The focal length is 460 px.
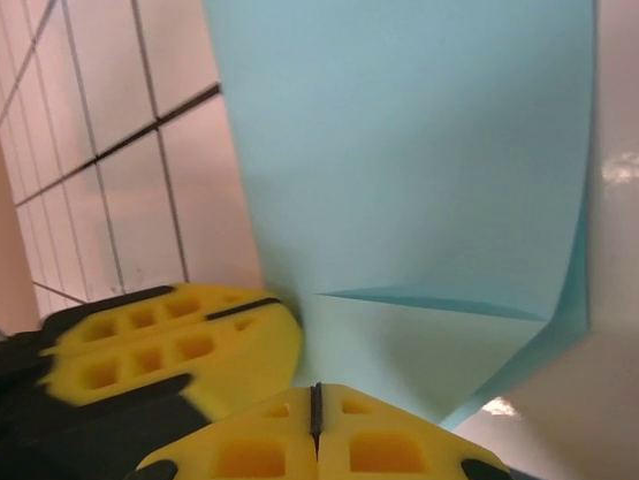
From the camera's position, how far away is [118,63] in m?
0.212

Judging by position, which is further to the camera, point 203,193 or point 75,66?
point 75,66

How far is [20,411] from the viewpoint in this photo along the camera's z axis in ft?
0.342

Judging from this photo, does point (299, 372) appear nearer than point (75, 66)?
Yes

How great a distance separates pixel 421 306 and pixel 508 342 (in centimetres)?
2.0

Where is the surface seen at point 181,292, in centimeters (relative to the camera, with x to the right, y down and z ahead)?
(-4.3, 1.6, 13.9)

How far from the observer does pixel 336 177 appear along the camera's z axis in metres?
0.115

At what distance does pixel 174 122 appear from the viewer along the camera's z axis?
17.7 centimetres

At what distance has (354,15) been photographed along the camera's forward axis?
10.0cm

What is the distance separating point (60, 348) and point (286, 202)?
0.074m

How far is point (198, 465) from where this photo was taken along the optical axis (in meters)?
0.062

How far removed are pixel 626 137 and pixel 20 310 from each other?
0.713 m

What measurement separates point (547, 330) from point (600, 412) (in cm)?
1.5

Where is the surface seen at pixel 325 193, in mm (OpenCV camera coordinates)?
(1, -12, 119)

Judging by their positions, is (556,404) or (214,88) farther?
(214,88)

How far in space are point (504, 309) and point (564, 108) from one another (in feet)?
0.121

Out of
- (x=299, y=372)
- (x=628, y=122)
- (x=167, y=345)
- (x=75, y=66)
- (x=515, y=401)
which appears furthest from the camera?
(x=75, y=66)

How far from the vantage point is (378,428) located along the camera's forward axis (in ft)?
0.235

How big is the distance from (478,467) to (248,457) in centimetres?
3.5

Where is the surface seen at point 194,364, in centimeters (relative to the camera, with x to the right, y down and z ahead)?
(-3.1, 3.0, 11.0)

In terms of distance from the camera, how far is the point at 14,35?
1.240 ft

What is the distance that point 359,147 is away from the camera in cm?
10.7

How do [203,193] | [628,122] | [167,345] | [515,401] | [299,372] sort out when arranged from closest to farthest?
[628,122] < [515,401] < [167,345] < [299,372] < [203,193]
